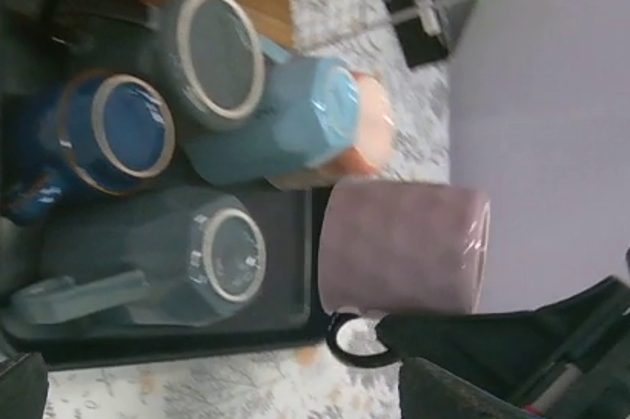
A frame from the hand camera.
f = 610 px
Annotating this image, I draw a line starting at the dark blue mug and ending at the gripper. Does it head left or right?
Answer: right
Would a gripper entering from the left border of the photo reach the dark blue mug sooner than one entering from the right border?
Answer: yes
